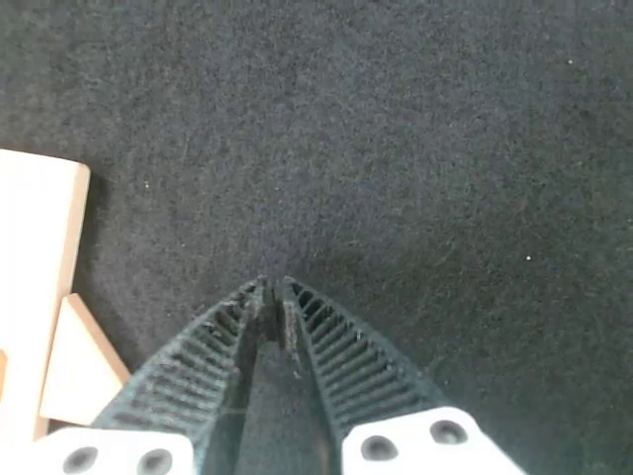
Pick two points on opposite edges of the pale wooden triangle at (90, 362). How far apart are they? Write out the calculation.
Real size ≈ 2.2 cm
Edges: (51, 354), (129, 371)
Size in pixels = √((129 − 51)² + (371 − 354)²) = 80 px
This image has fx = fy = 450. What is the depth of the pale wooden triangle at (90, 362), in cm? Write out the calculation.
Distance from the camera = focal length × real size / size in pixels = 450 × 2.2 / 80 = 12.4 cm
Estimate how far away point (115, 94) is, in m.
0.138
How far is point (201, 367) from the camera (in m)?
0.093
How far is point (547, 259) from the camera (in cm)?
13.9
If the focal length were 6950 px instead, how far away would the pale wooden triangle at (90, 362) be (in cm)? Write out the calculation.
Distance from the camera = focal length × real size / size in pixels = 6950 × 2.2 / 80 = 191.1 cm
